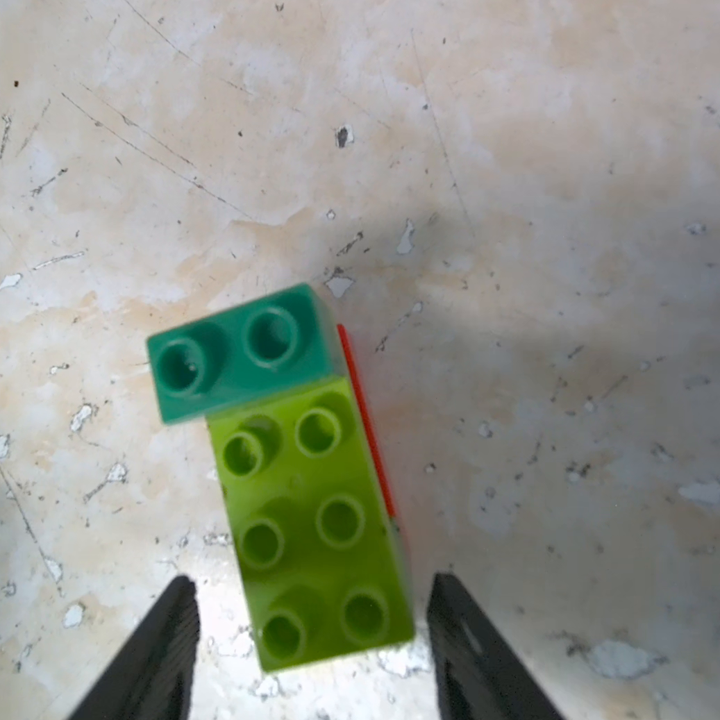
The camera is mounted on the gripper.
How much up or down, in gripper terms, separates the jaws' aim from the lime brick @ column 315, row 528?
19 mm up
